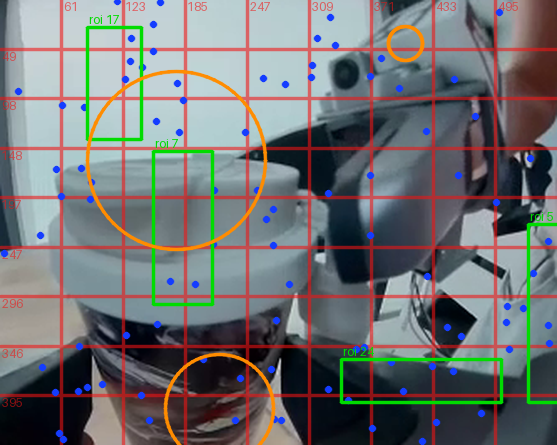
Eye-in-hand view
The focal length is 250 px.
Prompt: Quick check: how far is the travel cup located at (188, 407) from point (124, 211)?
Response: around 0.085 m

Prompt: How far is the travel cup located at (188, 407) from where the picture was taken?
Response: around 0.087 m

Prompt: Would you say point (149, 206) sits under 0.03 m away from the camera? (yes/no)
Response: no

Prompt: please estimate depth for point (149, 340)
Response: around 0.071 m

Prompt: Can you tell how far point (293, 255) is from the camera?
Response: around 0.087 m

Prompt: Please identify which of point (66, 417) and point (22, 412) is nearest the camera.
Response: point (22, 412)

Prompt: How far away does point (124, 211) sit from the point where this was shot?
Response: around 0.062 m

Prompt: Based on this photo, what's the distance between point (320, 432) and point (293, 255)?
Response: around 0.085 m

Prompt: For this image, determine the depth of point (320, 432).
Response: around 0.100 m

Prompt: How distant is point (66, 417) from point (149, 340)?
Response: around 0.065 m

